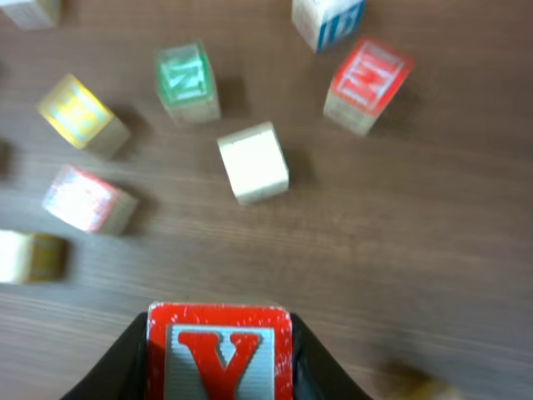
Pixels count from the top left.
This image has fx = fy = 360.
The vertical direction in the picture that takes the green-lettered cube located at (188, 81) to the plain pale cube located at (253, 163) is down.
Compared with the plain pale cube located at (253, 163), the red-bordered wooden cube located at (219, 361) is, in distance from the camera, closer.
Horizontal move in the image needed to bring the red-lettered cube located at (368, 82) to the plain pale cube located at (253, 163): left.
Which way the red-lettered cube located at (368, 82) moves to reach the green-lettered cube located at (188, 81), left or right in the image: left.
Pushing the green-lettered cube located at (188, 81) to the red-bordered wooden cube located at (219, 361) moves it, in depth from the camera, closer
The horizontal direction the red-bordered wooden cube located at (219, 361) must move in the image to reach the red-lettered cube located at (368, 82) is right.
